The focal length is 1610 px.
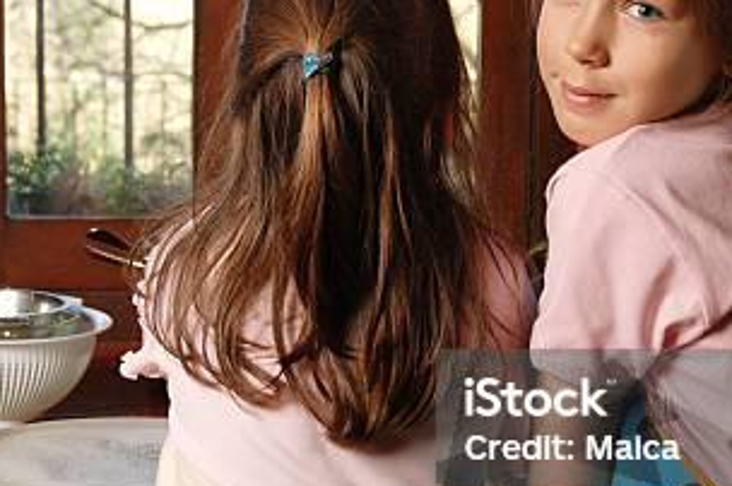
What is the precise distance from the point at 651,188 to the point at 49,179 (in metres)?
1.24

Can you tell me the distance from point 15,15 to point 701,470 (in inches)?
51.1

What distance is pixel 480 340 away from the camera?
1065 mm

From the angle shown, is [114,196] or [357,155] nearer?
[357,155]

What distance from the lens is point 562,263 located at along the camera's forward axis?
3.16 feet

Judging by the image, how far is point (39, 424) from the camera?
1500mm

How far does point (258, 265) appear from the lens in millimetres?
1044

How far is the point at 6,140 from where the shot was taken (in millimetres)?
2028

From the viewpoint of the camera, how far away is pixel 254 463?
1.06m

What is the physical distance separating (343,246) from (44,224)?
1.07 metres

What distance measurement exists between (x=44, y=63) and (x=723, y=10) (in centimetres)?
122

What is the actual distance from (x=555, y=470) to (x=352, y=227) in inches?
8.0

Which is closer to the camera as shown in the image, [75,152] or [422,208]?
[422,208]

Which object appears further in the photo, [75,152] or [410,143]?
[75,152]

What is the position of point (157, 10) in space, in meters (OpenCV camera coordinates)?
(-0.27, -0.30, 2.04)

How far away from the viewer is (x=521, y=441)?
1.07 m

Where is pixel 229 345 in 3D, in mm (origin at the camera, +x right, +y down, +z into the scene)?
(-88, 66, 1038)

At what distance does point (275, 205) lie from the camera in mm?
1046

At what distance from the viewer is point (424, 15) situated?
1.07 meters

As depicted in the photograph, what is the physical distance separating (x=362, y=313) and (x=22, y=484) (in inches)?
16.1

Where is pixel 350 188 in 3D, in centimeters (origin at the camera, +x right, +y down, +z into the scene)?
(-1, -4, 105)
